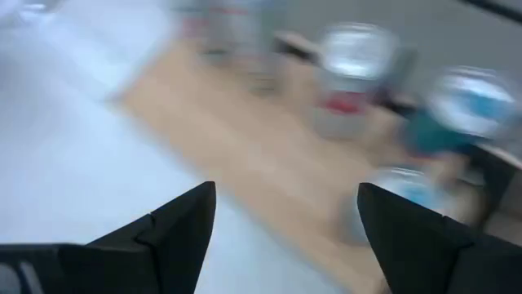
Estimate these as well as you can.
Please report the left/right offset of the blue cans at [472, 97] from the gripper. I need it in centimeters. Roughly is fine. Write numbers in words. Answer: Thirteen centimetres right.
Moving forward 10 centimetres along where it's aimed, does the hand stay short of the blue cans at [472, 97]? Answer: Nope.
